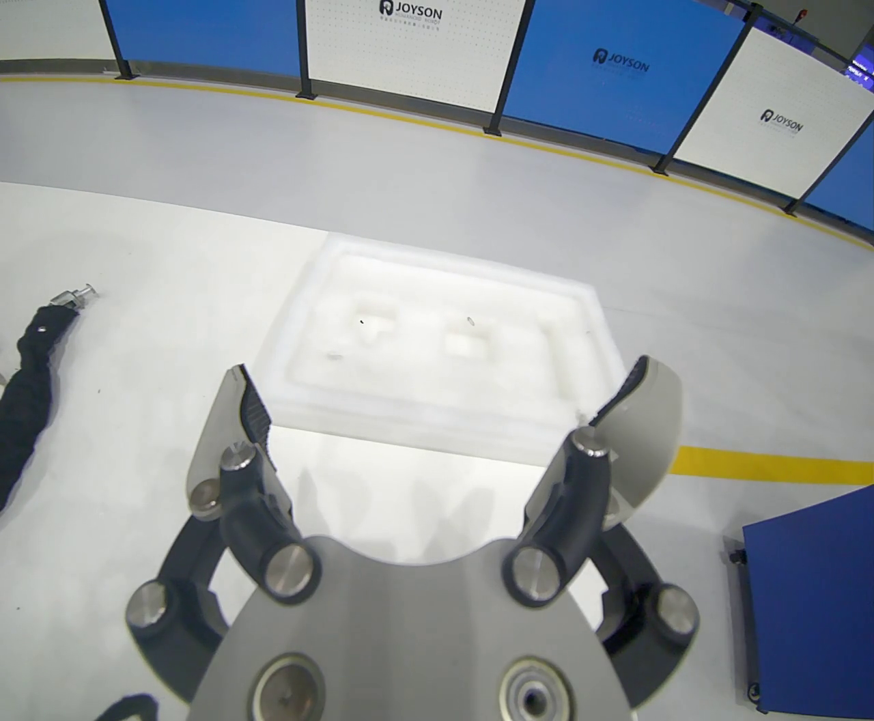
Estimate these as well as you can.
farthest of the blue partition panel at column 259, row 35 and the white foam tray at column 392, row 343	The blue partition panel
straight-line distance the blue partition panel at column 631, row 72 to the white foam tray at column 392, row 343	306.2 cm
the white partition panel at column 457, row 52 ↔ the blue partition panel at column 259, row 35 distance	145.8 cm
